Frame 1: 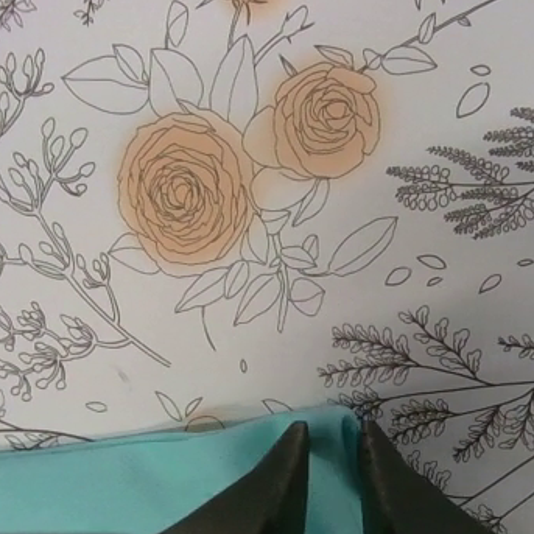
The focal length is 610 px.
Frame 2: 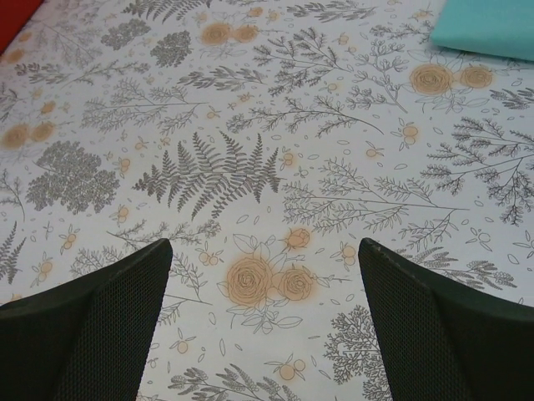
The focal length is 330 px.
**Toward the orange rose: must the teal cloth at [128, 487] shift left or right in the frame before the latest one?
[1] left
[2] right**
2

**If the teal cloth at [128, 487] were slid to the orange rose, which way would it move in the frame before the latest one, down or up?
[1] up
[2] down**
1

